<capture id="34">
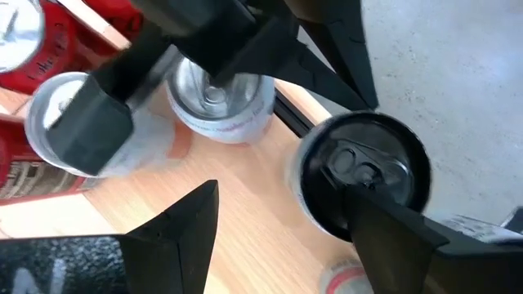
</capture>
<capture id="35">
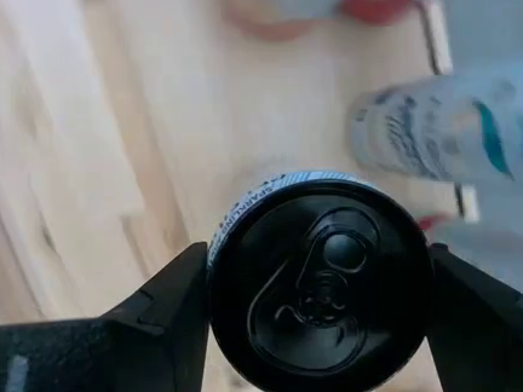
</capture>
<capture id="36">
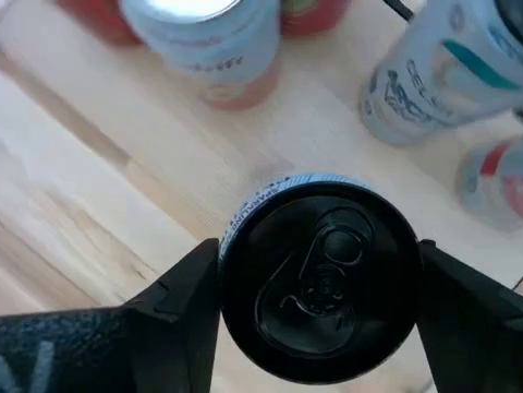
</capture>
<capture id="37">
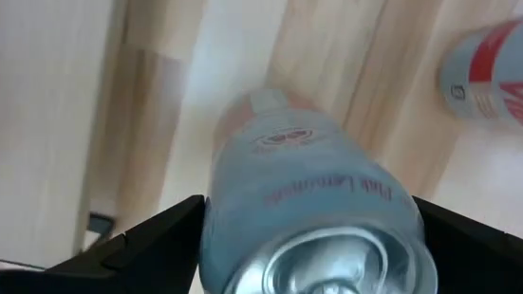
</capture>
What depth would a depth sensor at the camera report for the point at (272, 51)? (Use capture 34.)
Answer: about 3.7 inches
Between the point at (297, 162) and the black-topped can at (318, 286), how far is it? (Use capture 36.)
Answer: about 6.4 inches
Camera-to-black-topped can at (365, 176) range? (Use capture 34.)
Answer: about 4.4 inches
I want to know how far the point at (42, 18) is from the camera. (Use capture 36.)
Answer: about 10.3 inches
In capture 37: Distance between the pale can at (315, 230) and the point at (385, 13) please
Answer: about 6.2 inches
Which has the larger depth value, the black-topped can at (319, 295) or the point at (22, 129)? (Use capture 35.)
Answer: the point at (22, 129)
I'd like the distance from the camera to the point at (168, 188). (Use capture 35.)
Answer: about 11.8 inches
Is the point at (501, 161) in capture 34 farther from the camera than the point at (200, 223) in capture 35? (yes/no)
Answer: yes
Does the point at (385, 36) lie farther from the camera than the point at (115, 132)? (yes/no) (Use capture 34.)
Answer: yes
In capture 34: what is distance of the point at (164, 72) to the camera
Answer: about 3.9 inches
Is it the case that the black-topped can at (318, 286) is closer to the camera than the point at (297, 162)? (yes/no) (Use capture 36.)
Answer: yes
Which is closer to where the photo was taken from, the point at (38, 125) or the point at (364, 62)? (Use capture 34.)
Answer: the point at (364, 62)
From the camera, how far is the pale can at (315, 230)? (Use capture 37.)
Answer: about 2.6 inches
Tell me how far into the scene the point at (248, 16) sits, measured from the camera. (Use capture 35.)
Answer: about 9.8 inches
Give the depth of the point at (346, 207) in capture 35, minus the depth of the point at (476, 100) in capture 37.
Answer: -2.7 inches
